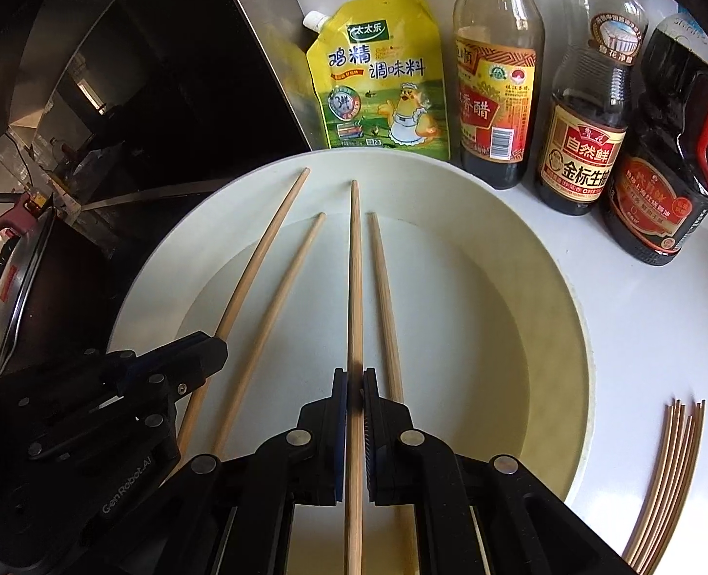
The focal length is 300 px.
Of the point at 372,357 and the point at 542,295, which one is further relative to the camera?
the point at 372,357

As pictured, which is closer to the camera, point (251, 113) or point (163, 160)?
point (251, 113)

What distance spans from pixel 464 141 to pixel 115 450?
0.29m

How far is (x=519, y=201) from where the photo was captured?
0.755 feet

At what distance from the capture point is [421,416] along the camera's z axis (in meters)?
0.15

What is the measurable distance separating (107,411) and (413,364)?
0.15 meters

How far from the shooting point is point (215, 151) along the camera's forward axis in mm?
294

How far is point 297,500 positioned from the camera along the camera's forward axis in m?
0.06

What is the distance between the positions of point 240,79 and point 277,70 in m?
0.04

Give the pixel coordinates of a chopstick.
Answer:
(354, 281)

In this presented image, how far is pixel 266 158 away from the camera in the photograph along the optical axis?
289mm

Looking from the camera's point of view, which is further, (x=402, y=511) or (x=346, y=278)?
(x=346, y=278)

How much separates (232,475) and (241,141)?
30.4 centimetres

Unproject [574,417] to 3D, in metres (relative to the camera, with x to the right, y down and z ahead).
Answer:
(0.090, 0.050, 0.089)

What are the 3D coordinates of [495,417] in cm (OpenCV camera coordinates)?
(7.7, 6.9, 13.9)

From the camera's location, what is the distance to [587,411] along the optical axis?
0.266 feet

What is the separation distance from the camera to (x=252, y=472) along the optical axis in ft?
0.19

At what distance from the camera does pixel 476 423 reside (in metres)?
0.14
